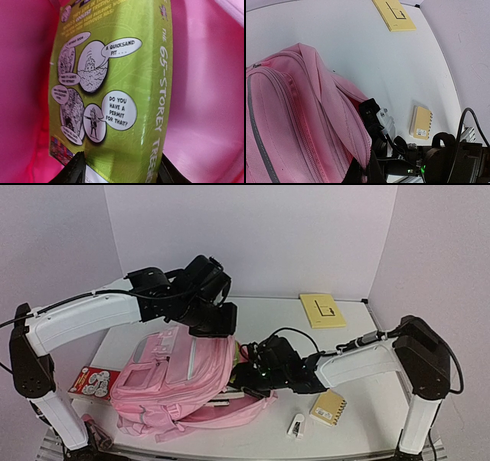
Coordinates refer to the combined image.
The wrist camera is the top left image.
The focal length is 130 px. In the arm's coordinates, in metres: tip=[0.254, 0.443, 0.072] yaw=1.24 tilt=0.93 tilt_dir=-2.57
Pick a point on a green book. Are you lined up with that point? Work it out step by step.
Green book: pixel (114, 84)
Spot straight below the gripper: (118, 158)
Error right in the picture ≈ 0.019 m, ignoring height (the point only appears left of the landing spot because of the viewpoint)
Error up in the picture ≈ 0.054 m
Picture right, in the arm's axes = (cos(yaw), sin(yaw)) = (cos(1.24), sin(1.24)) = (0.325, 0.946)
Picture up, in the arm's axes = (-sin(yaw), cos(yaw)) = (-0.946, 0.325)
Move = error right × picture right + error up × picture up = 0.019 × (0.325, 0.946) + 0.054 × (-0.946, 0.325) = (-0.045, 0.036) m
New position = tip + move = (0.254, 0.443) + (-0.045, 0.036) = (0.209, 0.479) m
Length of the move = √((-0.045)² + 0.036²) = 0.058 m
Lined up (within 0.02 m)? 0.058 ≥ 0.02, so no
